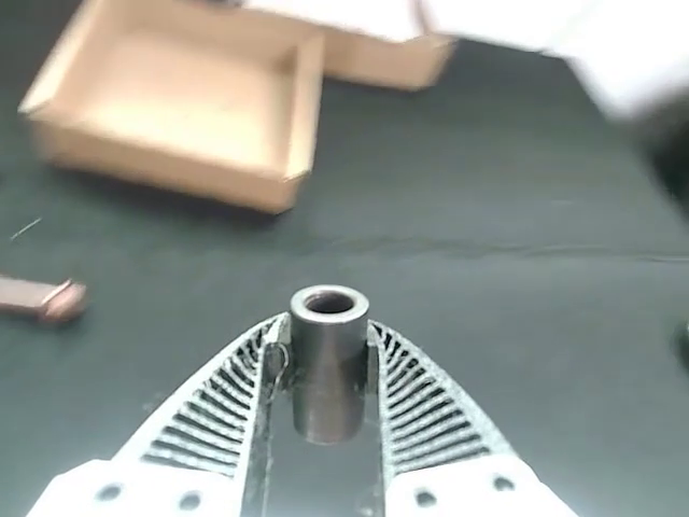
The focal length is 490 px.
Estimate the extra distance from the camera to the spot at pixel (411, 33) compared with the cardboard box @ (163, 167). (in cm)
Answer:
14.8 centimetres
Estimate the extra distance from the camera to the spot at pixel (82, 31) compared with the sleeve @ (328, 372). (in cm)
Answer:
20.1 centimetres
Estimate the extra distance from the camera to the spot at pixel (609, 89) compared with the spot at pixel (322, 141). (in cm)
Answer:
25.3 centimetres
